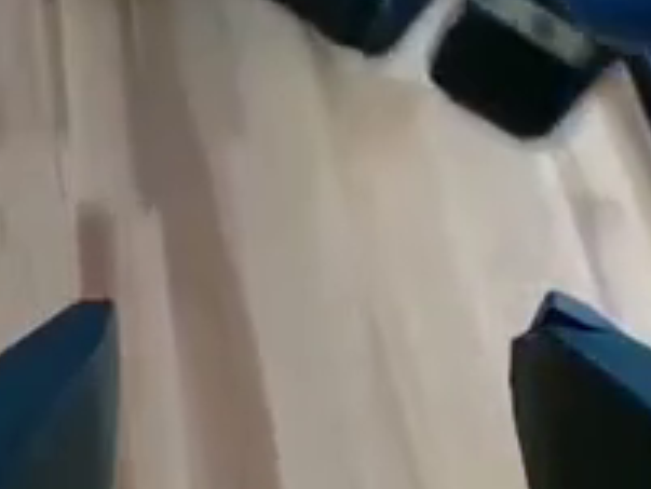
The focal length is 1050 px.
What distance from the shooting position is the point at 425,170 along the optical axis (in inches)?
24.85

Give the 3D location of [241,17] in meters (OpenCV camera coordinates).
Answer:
(-0.052, -0.137, 0.629)

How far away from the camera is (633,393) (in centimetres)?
8.7

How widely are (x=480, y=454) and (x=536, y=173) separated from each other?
0.20 meters

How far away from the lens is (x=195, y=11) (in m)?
0.61

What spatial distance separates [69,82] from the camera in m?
0.55

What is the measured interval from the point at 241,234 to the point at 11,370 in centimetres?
46.9

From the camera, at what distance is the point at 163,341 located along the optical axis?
50.6 centimetres

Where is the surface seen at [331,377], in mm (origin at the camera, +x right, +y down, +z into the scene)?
(2, 65, 536)

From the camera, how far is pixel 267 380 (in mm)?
520

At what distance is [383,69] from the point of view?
2.159ft

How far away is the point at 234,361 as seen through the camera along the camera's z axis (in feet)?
1.70

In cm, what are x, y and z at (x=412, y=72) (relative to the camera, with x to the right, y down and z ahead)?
(5.3, -10.8, 66.2)

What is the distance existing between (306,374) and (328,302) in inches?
1.74

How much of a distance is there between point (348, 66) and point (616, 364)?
22.28 inches

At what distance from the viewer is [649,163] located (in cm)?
72.0

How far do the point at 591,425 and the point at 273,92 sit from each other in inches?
20.95

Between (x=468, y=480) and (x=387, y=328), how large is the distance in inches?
3.35
